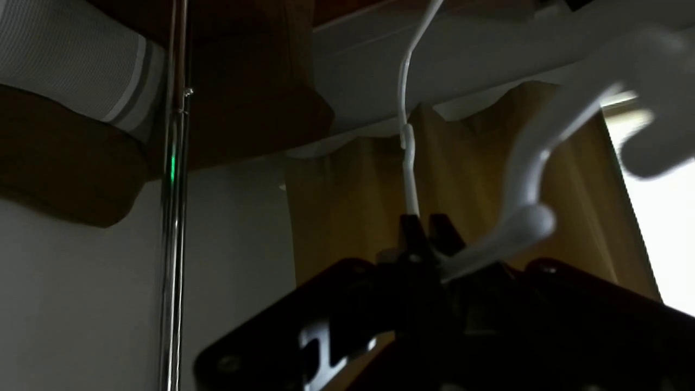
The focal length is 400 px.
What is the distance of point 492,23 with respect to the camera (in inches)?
52.83

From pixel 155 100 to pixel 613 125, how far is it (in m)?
1.37

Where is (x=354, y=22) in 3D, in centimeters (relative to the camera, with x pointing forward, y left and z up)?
(155.2, -1.7, 68.2)

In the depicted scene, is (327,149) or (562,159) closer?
(562,159)

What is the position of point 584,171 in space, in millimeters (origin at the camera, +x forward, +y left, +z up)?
(1041, -611, 67)

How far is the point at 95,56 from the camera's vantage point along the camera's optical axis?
104.8 cm

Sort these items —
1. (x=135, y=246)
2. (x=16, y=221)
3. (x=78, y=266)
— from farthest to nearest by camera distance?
1. (x=135, y=246)
2. (x=78, y=266)
3. (x=16, y=221)

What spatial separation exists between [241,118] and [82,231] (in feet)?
2.33

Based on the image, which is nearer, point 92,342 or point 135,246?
point 92,342

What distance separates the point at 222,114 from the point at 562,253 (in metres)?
1.01

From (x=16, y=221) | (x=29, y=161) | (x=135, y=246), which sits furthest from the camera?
(x=135, y=246)

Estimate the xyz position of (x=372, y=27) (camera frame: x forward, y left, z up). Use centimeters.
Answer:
(151.6, -8.5, 64.6)

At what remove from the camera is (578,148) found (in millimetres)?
1061

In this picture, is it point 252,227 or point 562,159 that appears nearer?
point 562,159

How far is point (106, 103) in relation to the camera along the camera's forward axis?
1.10 m

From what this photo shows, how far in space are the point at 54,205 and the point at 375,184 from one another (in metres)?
0.93

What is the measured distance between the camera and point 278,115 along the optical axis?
3.951ft

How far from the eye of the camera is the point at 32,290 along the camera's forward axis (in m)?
1.22

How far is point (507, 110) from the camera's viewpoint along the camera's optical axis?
116.3 cm

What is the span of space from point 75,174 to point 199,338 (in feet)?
2.35

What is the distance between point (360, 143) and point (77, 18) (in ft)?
2.69

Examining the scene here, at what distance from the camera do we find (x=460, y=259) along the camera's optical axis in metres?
0.13

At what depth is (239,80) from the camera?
1.18 meters
